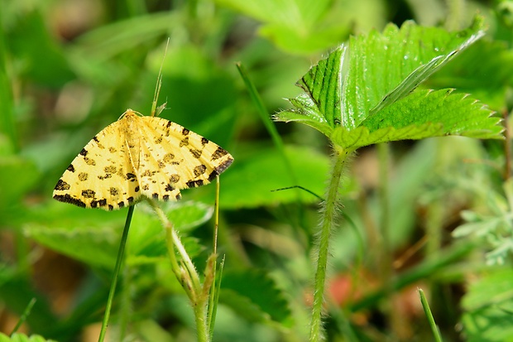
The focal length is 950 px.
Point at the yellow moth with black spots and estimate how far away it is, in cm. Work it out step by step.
Position in the image: (140, 164)
Endpoints: (57, 182), (221, 147)
Apparent size = √((221 - 57)² + (182 - 147)²) = 168 px
Physical size ≈ 3.0 cm
Depth = focal length × physical size / apparent size = 950 × 3.0 / 168 = 17.0 cm
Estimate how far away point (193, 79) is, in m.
0.252
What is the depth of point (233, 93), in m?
0.246
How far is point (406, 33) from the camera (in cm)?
18.8
